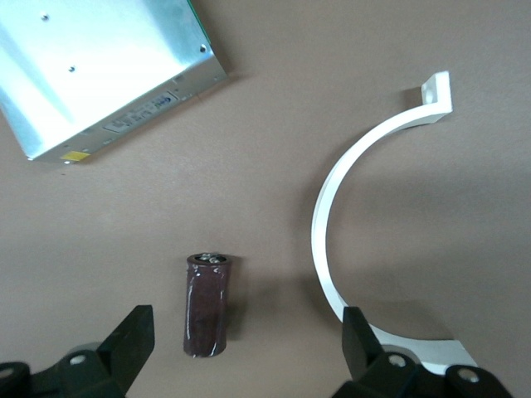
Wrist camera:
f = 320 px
gripper advance to level with the dark brown capacitor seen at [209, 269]	38 millimetres.
the dark brown capacitor lateral displacement from the fingertips	26 millimetres left.
